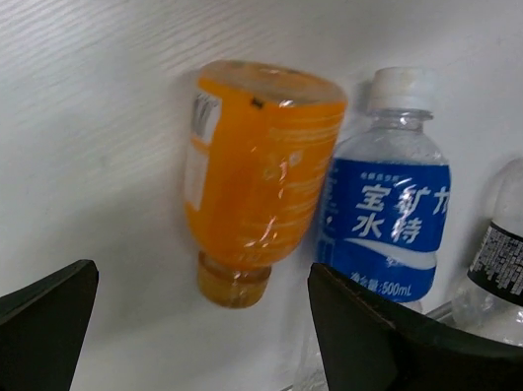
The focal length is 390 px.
Does the orange bottle lie on the left-hand or right-hand side of the gripper? right
What forward distance along the gripper's pointing direction separates the fingertips from the orange bottle? 2.8 cm
